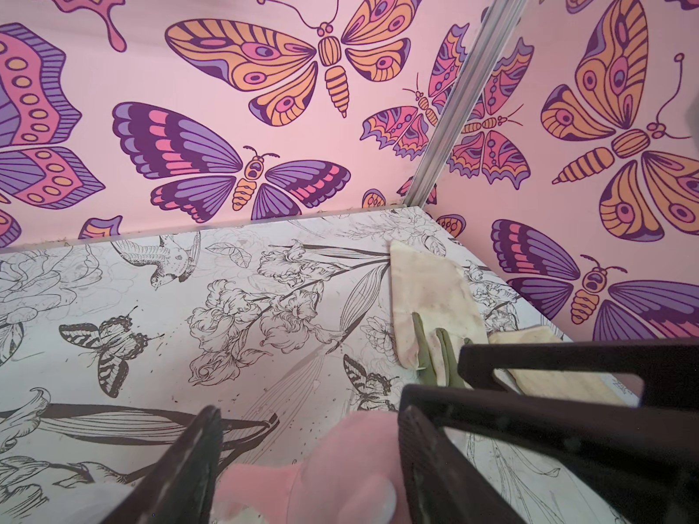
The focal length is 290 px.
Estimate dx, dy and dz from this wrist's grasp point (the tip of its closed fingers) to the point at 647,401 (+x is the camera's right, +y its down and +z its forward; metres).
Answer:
(0.119, -0.002, 0.027)

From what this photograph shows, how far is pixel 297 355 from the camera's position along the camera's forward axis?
0.323 metres

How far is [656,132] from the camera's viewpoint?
0.418 meters

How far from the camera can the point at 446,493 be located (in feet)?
0.234

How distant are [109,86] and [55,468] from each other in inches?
13.38

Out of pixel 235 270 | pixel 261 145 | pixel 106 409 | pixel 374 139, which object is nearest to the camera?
pixel 106 409

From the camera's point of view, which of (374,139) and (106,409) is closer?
(106,409)

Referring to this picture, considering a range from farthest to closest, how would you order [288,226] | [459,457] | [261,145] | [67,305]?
1. [288,226]
2. [261,145]
3. [67,305]
4. [459,457]

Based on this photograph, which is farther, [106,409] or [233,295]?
[233,295]

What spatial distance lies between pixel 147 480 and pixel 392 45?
541mm

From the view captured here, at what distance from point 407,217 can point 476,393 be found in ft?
1.858

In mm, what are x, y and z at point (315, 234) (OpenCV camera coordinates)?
(-61, -44, 494)

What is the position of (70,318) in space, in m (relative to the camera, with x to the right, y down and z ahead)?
(-0.281, 0.053, 0.263)

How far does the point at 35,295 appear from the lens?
26.6 cm

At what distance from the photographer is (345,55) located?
42.3 centimetres

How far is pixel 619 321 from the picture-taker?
0.483 meters

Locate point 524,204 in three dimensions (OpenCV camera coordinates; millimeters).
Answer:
(297, -94, 550)

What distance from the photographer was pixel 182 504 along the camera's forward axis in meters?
0.069

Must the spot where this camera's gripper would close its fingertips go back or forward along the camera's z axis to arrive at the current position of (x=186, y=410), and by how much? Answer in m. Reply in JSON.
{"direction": "forward", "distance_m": 0.153}

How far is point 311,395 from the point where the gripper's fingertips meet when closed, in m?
0.218

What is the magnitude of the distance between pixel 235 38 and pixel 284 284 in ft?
0.946

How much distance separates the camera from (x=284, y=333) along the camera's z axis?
337mm

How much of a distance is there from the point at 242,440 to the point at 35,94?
378 millimetres

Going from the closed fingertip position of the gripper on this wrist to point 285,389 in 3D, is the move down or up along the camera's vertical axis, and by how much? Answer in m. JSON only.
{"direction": "down", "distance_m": 0.071}

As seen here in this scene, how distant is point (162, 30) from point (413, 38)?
1.181 feet

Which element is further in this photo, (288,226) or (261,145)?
(288,226)

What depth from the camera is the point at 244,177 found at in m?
0.444
